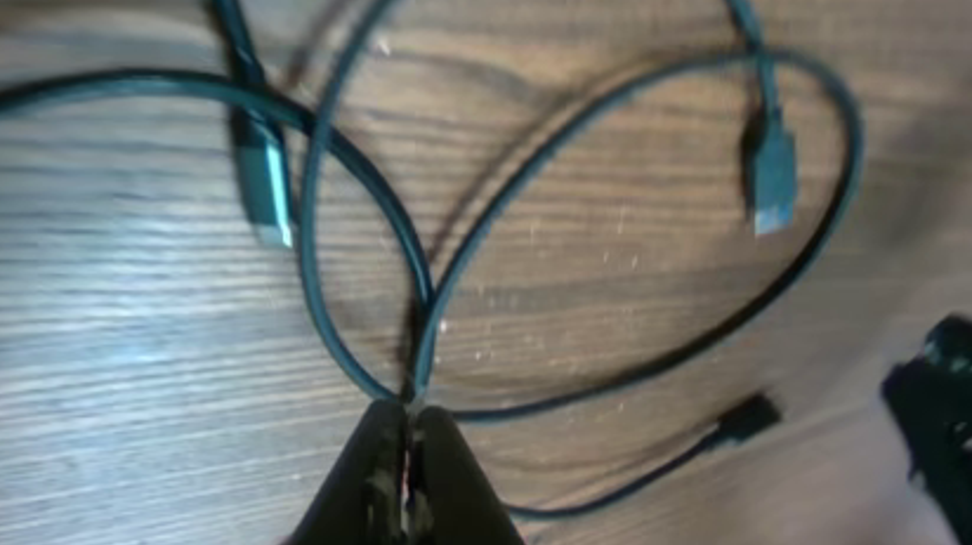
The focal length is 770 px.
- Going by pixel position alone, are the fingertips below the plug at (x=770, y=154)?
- Yes.
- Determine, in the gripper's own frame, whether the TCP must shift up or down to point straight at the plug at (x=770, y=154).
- You'd move down.
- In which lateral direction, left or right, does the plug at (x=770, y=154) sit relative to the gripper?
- I'd say right.
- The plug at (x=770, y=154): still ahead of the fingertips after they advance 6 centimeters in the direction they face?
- yes
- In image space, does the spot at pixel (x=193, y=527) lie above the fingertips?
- No.
